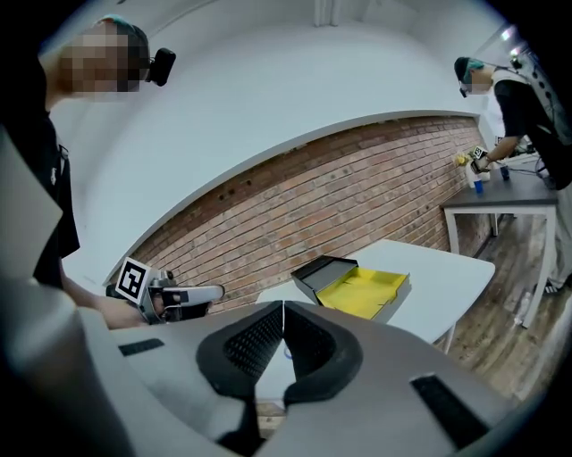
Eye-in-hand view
**Question:** Depth check: which is nearer the camera, point [264, 127] or point [186, 256]?
**Answer:** point [264, 127]

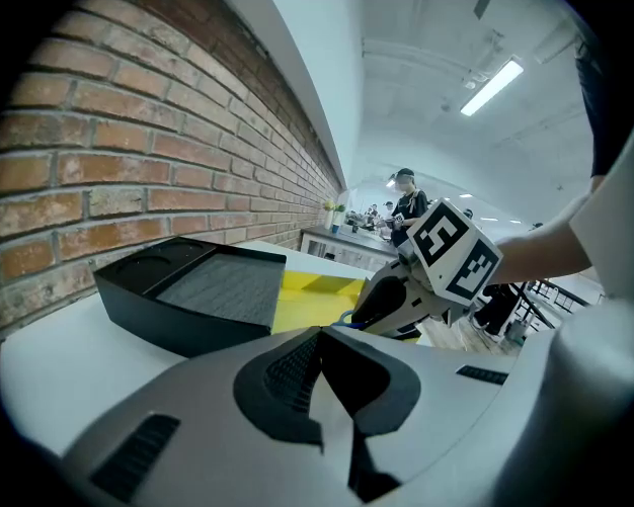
**Question:** Depth check: which is nearer the camera, point [229, 174] or point [211, 274]?
**Answer:** point [211, 274]

